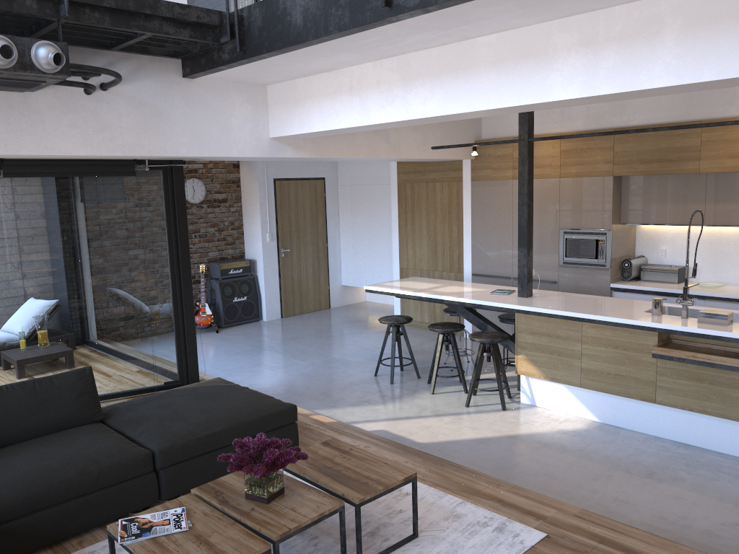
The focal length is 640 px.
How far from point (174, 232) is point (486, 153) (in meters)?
3.86

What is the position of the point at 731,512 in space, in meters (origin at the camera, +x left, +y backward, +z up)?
(-2.13, -3.77, -1.33)

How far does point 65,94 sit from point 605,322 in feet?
14.2

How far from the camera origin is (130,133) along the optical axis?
4.80 metres

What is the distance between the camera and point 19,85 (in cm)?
399

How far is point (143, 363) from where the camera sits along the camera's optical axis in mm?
5742

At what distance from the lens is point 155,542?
2623 mm

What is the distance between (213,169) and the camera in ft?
30.6

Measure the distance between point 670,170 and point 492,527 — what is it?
4365 millimetres

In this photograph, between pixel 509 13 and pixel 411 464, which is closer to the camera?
pixel 509 13

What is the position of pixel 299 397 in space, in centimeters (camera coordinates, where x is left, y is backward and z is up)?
(66, -611, -105)

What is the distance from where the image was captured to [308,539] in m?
3.24

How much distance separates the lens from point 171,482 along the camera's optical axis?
366cm

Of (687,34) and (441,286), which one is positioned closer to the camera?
(687,34)

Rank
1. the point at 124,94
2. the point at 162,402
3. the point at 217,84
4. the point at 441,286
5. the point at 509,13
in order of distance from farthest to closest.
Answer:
the point at 441,286 > the point at 217,84 > the point at 124,94 > the point at 162,402 > the point at 509,13

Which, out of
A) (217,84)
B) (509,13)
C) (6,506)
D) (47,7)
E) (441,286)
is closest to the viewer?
(6,506)

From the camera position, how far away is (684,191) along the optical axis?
6301 millimetres

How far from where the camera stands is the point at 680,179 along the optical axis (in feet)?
20.7

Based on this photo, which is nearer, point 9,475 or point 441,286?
point 9,475

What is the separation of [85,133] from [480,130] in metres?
4.77

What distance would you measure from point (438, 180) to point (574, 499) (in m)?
5.04

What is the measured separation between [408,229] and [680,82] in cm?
561

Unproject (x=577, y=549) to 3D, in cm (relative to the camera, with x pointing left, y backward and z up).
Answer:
(-101, -310, -127)
